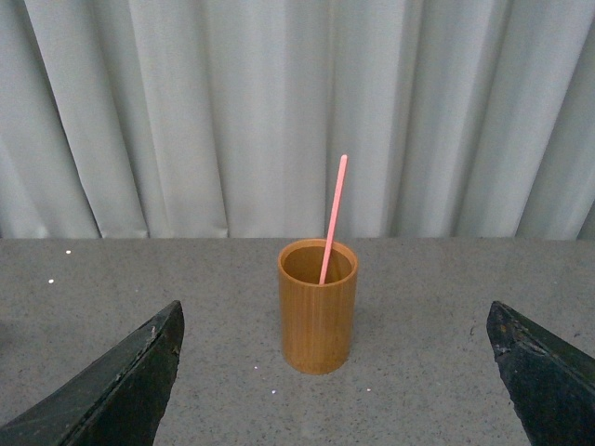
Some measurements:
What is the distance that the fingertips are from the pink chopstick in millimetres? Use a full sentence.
The distance separating the pink chopstick from the fingertips is 315 mm.
